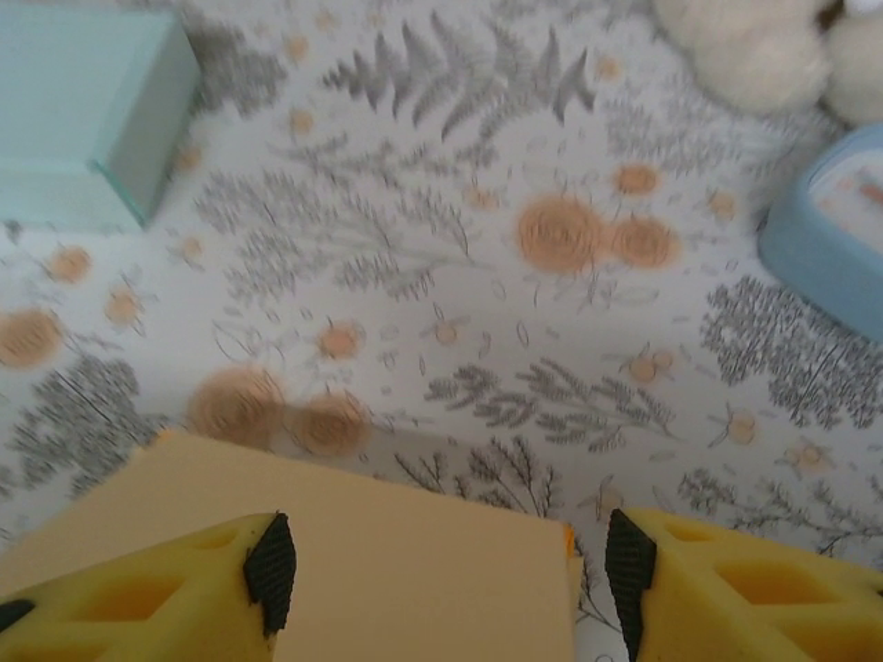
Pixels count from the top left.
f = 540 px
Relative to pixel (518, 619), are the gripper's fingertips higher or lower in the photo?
Higher
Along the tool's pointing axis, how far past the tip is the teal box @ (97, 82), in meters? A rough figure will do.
0.21
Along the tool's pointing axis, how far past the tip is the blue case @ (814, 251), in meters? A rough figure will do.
0.15
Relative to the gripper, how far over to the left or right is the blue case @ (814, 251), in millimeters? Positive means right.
161
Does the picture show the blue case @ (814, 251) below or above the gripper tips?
Above
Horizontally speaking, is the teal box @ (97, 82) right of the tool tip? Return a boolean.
False
